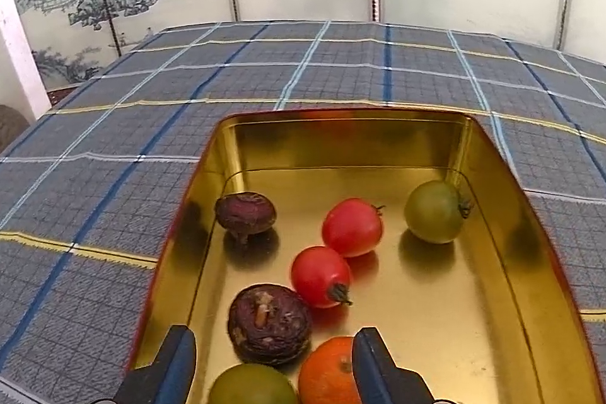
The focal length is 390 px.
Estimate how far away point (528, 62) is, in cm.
42.8
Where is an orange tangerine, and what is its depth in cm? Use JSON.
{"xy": [331, 395], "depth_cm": 13.1}
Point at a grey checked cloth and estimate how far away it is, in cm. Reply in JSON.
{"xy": [49, 261], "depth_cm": 23.9}
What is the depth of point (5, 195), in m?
0.313
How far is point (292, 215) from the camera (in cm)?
24.4
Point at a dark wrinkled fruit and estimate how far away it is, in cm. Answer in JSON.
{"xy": [270, 323], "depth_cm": 16.3}
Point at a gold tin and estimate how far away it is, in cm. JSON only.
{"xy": [579, 343], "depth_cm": 11.1}
